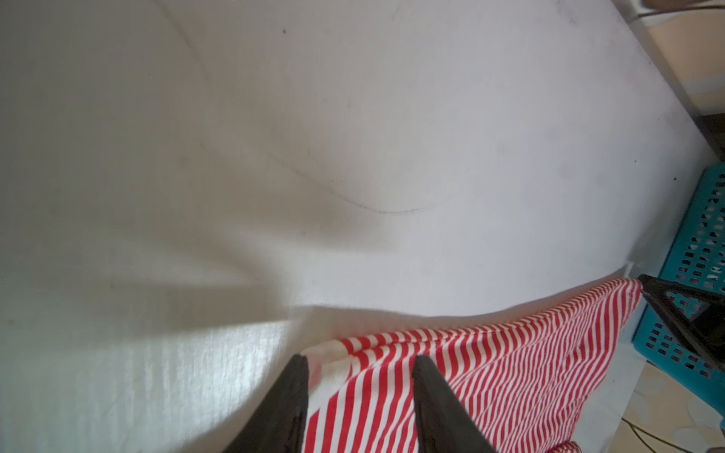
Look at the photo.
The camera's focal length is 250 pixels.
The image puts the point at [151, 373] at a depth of 9 cm.
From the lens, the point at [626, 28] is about 18 cm away.
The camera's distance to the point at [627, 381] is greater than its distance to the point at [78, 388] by 39 cm.
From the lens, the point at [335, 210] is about 11 cm away.
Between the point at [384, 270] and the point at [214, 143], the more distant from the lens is the point at [384, 270].
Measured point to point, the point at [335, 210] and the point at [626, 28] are 25 cm apart.
